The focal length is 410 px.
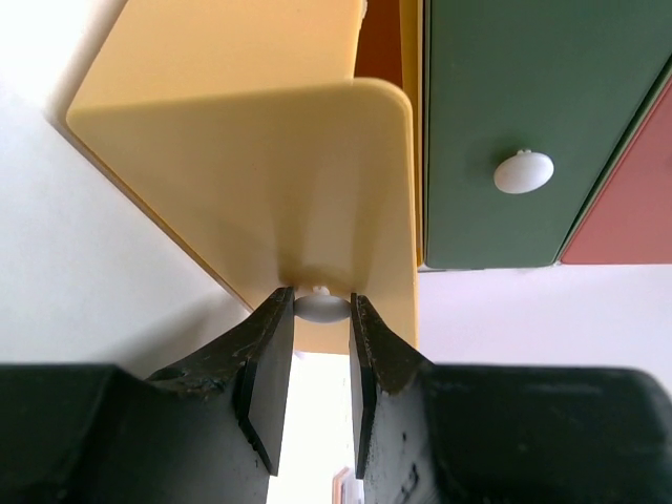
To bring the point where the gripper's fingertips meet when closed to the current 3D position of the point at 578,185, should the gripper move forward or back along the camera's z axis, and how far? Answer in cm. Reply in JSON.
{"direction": "forward", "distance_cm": 2.1}

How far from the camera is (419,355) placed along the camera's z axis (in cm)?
9.0

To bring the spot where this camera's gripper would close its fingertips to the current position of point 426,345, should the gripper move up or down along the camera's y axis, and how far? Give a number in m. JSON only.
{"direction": "down", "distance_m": 0.147}

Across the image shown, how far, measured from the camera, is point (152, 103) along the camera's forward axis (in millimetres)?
82

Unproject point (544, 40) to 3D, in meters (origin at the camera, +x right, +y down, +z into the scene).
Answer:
(0.060, -0.062, 0.118)

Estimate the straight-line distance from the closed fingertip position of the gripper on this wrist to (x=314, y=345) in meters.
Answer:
0.054

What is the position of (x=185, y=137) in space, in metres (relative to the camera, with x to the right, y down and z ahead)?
(-0.032, -0.026, 0.088)

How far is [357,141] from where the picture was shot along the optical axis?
0.272ft

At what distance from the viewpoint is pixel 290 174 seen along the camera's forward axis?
9.5 centimetres

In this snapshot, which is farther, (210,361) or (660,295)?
(660,295)

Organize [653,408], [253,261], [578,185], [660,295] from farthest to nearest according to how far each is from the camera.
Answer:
1. [660,295]
2. [578,185]
3. [253,261]
4. [653,408]

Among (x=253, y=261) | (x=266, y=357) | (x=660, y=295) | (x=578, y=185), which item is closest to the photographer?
(x=266, y=357)

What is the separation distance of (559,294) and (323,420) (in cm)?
59.1

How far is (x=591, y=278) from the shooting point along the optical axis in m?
0.737

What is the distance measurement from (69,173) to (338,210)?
0.060m

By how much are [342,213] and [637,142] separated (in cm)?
12.0

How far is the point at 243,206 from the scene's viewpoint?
0.108 meters

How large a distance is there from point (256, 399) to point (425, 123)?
0.109 metres

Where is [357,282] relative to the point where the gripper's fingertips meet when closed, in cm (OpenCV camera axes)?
(1.3, -0.8, -1.3)

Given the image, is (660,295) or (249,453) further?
(660,295)

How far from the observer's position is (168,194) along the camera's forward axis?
4.19 inches

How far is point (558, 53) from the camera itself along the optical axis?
12.1cm

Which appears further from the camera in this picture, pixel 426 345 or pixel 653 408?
pixel 426 345

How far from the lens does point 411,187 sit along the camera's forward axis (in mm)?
92

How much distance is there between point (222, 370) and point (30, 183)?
52 millimetres

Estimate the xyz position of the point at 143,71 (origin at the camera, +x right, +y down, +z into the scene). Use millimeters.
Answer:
(-41, -39, 86)

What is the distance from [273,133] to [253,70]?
0.012 meters
